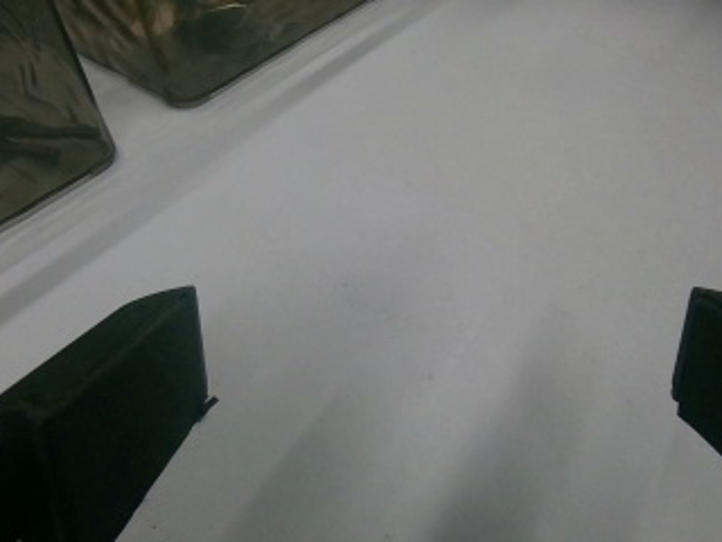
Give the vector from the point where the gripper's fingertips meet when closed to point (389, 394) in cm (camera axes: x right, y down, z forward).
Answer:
(-0.9, 2.7, 2.3)

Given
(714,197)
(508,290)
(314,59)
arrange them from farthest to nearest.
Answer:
(314,59) > (714,197) > (508,290)

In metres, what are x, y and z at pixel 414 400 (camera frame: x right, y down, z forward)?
(0.015, 0.036, 0.135)

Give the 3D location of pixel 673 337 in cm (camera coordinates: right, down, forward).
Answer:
(10.0, 2.1, 14.9)

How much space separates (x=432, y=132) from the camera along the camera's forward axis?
0.205 metres

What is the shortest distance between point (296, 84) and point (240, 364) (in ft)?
0.446

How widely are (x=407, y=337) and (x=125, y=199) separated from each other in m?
0.110

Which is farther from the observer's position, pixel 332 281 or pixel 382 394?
pixel 332 281

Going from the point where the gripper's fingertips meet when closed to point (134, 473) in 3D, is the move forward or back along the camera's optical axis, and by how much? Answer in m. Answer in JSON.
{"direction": "back", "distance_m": 0.041}

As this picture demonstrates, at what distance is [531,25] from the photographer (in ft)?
0.870

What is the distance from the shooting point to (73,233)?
0.166 m

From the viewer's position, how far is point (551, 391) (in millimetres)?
137

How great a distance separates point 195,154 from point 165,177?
0.015 m

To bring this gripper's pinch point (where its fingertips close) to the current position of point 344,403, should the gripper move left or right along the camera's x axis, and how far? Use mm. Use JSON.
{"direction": "left", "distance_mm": 21}

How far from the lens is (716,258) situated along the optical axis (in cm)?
16.9

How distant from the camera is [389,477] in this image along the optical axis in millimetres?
123

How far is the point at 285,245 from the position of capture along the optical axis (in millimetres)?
166

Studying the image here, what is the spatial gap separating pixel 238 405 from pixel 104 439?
69 mm

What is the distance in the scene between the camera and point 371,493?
12.1 centimetres

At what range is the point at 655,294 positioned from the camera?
159mm

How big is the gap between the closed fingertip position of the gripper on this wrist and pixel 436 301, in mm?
43

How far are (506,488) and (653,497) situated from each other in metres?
0.038

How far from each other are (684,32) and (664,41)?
0.022 metres

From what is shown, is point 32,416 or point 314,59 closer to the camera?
point 32,416

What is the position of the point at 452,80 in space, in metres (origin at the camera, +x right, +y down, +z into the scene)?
(0.043, -0.090, 0.229)

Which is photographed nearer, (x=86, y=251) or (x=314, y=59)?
(x=86, y=251)

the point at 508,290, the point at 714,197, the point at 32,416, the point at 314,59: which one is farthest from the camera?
the point at 314,59
